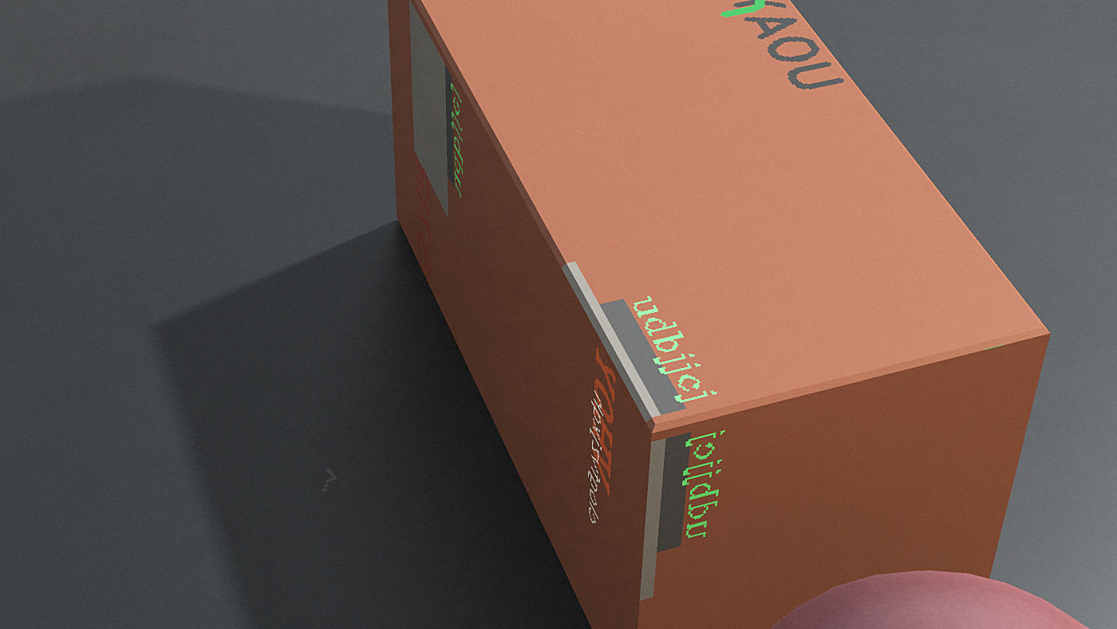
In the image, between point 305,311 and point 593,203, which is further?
point 305,311

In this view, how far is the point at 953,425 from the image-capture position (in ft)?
1.021

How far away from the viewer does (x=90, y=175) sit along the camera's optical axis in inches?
16.95

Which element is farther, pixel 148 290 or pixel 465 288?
pixel 148 290

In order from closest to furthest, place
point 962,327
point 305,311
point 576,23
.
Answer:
point 962,327 < point 576,23 < point 305,311

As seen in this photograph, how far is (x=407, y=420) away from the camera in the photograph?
0.380 metres

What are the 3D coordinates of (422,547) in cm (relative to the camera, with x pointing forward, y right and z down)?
(35.7, -2.4, 4.0)

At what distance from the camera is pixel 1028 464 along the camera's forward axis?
1.229 feet

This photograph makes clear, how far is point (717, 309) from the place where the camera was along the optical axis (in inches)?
12.04

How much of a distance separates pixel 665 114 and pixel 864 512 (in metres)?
0.074

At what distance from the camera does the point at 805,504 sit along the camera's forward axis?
311 millimetres

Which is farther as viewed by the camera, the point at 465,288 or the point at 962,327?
the point at 465,288

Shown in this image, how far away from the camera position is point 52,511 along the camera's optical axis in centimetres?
36.2

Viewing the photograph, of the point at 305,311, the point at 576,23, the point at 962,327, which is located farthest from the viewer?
the point at 305,311

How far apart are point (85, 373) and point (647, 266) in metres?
0.128

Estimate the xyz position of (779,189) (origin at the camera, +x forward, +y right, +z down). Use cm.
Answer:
(32.7, 3.5, -2.0)

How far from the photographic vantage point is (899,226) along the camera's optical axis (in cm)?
32.1

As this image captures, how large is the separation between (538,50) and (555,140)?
0.082ft

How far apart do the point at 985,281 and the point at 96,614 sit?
156 mm

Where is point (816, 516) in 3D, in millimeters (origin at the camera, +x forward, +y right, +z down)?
(314, 39, 31)

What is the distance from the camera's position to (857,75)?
46.2cm

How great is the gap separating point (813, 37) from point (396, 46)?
8.0cm

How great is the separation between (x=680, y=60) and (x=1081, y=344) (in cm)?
10.5
